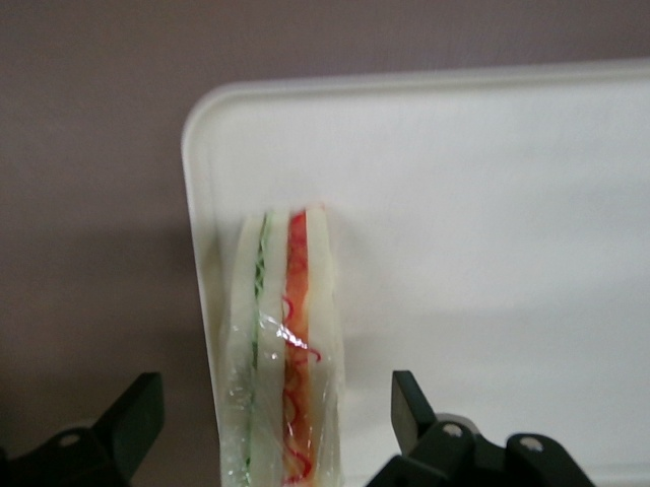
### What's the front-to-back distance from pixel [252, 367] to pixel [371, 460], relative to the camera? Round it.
4 inches

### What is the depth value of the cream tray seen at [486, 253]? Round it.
9 inches

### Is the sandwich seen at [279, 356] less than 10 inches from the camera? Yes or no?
yes

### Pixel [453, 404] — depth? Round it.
10 inches

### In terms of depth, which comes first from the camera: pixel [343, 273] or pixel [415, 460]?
pixel [415, 460]

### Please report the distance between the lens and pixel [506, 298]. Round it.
9 inches

